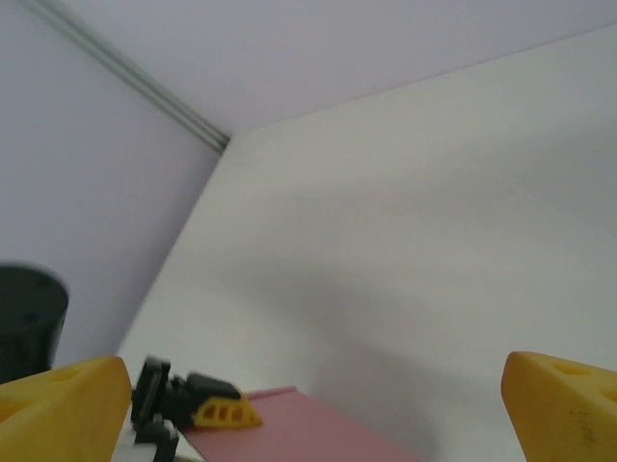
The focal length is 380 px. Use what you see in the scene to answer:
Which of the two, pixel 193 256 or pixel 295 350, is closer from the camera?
pixel 295 350

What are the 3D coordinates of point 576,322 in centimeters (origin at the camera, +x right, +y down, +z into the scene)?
(19.2, 6.7, 26.8)

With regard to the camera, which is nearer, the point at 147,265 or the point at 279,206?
the point at 279,206

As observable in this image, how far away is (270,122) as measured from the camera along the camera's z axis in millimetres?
775

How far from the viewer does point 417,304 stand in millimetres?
358

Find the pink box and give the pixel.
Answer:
(308, 423)

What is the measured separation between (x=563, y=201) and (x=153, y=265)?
74.8cm

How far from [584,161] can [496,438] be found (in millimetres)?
240

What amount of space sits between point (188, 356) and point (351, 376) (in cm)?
29.5

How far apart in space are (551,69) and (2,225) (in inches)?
32.75

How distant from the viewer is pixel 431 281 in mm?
361

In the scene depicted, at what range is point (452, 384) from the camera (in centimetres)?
30.1

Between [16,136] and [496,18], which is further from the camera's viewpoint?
[16,136]

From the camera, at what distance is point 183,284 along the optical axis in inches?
26.69

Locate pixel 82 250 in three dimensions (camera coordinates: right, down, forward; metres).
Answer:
(-0.437, 0.039, 0.715)

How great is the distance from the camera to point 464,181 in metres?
0.394

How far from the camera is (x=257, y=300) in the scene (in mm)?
517

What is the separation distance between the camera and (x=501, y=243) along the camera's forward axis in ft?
1.097
